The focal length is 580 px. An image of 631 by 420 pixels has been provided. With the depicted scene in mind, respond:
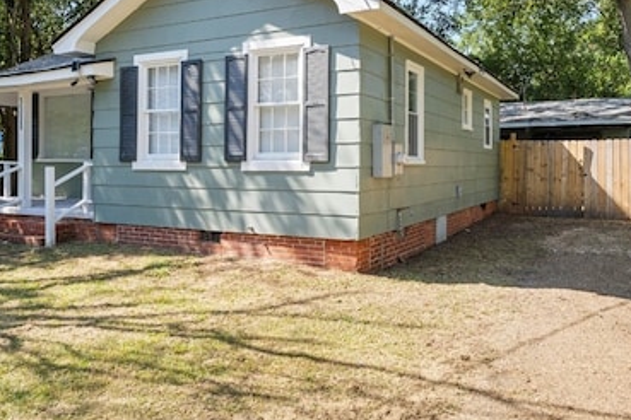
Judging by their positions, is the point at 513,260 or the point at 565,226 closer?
the point at 513,260

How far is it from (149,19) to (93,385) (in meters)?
5.68

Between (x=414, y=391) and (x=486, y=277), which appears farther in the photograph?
(x=486, y=277)

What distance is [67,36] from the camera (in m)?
8.08

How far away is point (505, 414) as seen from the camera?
11.5ft

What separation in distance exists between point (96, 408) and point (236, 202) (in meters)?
4.16

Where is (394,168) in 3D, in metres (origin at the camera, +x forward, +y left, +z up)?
(7.11, -0.95, 0.52)

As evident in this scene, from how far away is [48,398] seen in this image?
3481 mm

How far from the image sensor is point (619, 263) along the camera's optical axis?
793cm

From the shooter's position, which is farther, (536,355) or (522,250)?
(522,250)

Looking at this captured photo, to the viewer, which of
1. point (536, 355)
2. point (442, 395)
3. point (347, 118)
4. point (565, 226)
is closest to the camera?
point (442, 395)

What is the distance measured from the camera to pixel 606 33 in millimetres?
21662

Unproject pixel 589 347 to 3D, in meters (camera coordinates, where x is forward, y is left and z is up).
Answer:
(4.67, -2.09, -1.04)

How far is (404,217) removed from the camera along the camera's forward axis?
7.87 meters

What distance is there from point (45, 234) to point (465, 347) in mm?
6541

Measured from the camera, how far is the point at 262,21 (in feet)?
22.9

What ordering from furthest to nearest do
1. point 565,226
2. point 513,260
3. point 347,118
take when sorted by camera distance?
point 565,226 > point 513,260 > point 347,118

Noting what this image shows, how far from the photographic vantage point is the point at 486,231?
35.3 feet

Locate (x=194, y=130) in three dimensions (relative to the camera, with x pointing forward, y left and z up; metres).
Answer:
(7.48, 1.60, 1.05)

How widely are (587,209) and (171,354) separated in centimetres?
1098

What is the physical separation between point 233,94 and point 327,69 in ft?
4.39

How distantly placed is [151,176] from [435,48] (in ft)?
14.4

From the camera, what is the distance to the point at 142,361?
4.10 metres
